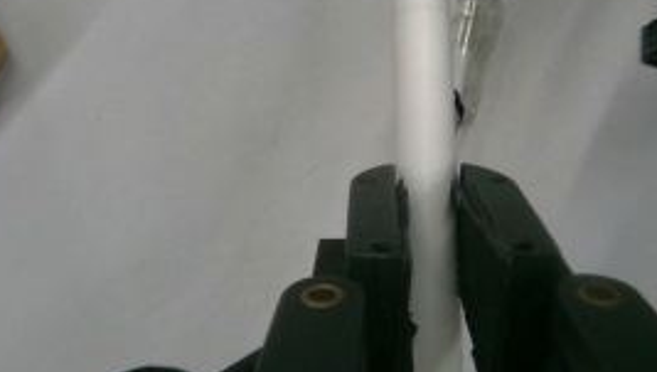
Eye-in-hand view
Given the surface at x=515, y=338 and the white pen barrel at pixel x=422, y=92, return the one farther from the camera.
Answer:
white pen barrel at pixel x=422, y=92
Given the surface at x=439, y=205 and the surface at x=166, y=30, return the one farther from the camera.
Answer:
surface at x=166, y=30
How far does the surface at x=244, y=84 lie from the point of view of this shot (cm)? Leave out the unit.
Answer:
18.7
